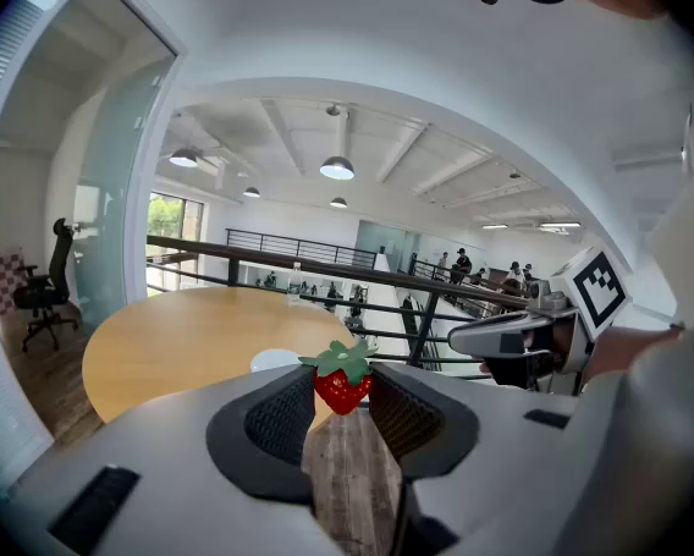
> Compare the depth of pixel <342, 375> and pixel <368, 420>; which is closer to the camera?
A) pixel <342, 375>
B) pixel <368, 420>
A
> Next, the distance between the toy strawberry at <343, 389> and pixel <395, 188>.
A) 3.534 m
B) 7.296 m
B
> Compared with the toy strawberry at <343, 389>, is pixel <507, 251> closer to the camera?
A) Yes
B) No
B
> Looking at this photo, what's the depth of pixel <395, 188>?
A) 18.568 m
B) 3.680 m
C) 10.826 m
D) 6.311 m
D
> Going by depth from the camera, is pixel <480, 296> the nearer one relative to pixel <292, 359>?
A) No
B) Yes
A
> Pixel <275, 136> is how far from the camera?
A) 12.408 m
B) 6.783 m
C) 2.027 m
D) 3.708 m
D
